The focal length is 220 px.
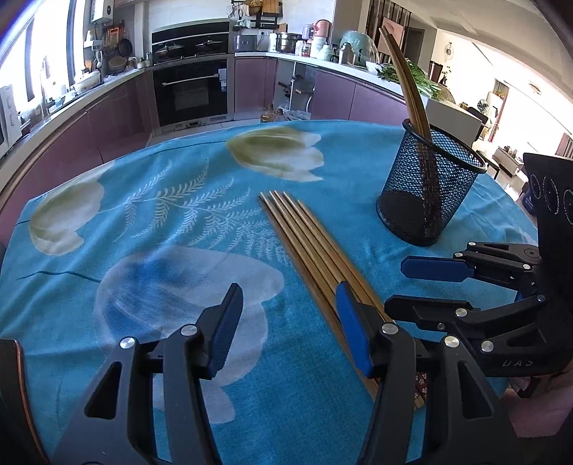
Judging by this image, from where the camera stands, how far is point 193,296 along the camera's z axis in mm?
138

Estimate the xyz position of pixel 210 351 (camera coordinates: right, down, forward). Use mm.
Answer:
(-28, 44, 68)

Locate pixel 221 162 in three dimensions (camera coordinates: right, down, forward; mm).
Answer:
(-78, -80, 240)

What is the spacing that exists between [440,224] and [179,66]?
2410mm

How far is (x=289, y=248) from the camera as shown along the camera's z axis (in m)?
0.175

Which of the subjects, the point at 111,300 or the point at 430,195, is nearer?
the point at 111,300

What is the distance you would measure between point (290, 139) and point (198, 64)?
7.127ft

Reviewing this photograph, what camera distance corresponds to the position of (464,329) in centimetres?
7.8

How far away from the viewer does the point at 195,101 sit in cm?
185.5

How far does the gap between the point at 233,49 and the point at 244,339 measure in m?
2.640

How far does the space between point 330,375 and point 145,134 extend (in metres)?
2.337

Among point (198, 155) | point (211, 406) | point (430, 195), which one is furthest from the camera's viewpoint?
point (198, 155)

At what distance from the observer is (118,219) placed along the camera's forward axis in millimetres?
171

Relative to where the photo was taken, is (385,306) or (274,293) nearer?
(385,306)

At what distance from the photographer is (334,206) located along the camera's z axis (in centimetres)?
21.6

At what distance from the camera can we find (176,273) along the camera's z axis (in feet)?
0.483

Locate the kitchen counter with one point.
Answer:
(118, 77)

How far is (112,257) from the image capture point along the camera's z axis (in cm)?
14.5
